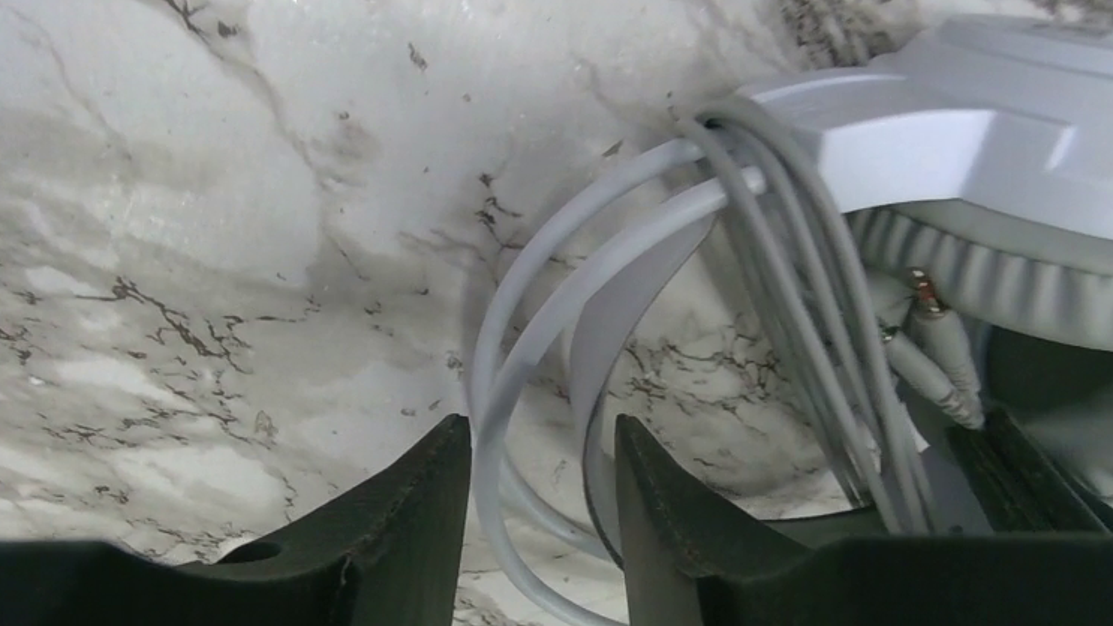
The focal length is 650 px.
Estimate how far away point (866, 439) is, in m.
0.159
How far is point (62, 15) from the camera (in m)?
0.132
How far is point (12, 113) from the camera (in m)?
0.136
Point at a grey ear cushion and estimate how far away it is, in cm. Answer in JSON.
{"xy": [1077, 289], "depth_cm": 12.5}
